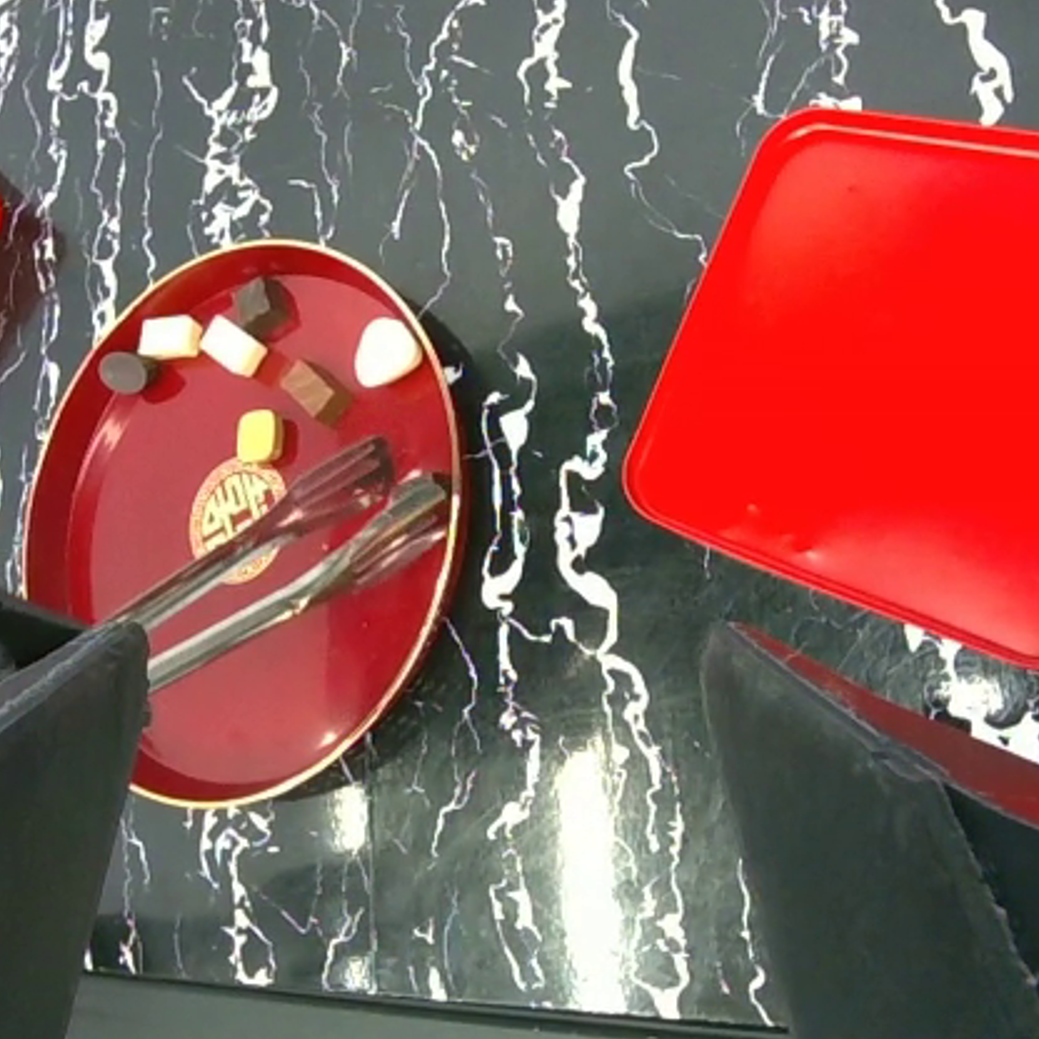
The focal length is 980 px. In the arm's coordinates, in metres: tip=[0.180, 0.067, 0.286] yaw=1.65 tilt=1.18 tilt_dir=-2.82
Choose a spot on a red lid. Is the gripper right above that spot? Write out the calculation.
Red lid: pixel (935, 398)
Where the gripper would land: (794, 714)
Offset right in the picture ≈ 0.063 m
Offset up in the picture ≈ 0.115 m
Picture right, in the arm's axes = (cos(yaw), sin(yaw)) = (cos(1.65), sin(1.65)) = (-0.079, 0.997)
Picture up, in the arm's axes = (-sin(yaw), cos(yaw)) = (-0.997, -0.079)
Move = offset right × picture right + offset up × picture up = 0.063 × (-0.079, 0.997) + 0.115 × (-0.997, -0.079) = (-0.120, 0.054) m
Target = tip + move = (0.180, 0.067) + (-0.120, 0.054) = (0.060, 0.121) m
Length of the move = √((-0.120)² + 0.054²) = 0.132 m
Lined up (within 0.02 m)? 0.132 ≥ 0.02, so no
